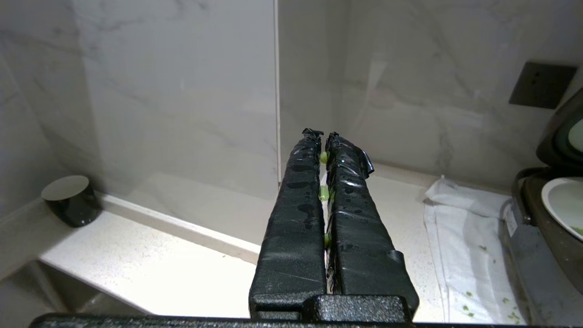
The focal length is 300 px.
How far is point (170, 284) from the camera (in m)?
0.561
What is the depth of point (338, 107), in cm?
80.2
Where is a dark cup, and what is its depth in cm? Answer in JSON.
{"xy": [67, 195], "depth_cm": 62.6}
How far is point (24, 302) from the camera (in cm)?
61.0
